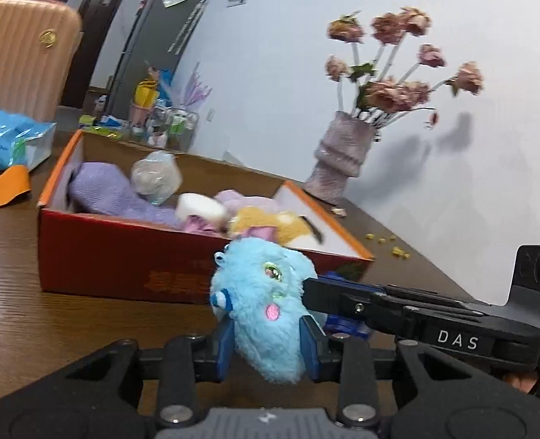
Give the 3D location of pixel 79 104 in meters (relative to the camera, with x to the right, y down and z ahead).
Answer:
(-2.693, -1.696, 3.652)

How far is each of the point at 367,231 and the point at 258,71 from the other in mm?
1225

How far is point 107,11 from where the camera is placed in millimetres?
3204

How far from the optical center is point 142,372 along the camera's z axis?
87 mm

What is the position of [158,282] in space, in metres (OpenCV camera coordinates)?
(-0.087, 0.048, 0.229)

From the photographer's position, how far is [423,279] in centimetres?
60.4

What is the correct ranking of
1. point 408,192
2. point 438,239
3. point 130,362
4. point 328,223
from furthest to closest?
point 408,192
point 438,239
point 328,223
point 130,362

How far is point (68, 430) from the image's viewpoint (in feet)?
0.13

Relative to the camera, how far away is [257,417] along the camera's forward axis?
0.06 meters

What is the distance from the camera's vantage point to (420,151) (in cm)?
84.2

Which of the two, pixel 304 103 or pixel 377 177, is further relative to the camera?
pixel 304 103

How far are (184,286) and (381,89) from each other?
56.1 centimetres

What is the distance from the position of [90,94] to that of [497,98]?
15.047 feet

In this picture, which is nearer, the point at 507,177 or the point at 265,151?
the point at 507,177

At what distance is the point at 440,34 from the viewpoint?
0.78 m

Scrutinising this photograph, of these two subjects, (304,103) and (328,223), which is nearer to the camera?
(328,223)

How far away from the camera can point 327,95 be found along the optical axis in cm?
118.5

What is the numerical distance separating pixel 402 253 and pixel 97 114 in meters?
3.38

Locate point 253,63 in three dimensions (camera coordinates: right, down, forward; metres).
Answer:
(-0.091, -0.902, 1.650)

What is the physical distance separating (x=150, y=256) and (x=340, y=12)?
139.5 centimetres

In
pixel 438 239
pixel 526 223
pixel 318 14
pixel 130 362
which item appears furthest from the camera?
pixel 318 14

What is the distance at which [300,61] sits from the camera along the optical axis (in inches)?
52.52

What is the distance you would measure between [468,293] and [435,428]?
0.81 metres
